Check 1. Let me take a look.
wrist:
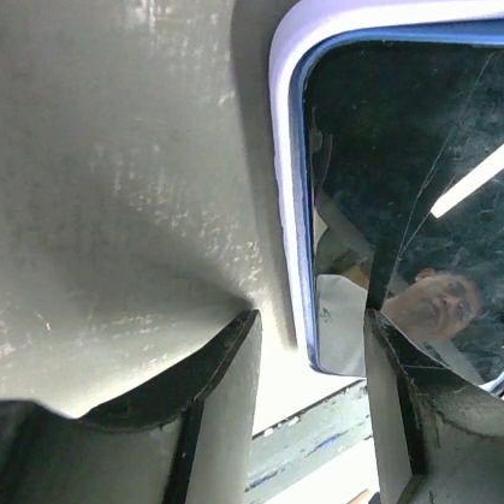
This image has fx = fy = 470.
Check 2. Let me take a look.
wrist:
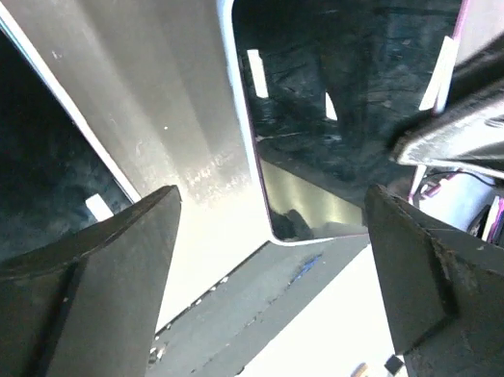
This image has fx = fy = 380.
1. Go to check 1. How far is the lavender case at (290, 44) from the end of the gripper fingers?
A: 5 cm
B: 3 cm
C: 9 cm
C
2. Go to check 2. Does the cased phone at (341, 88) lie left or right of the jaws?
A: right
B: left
A
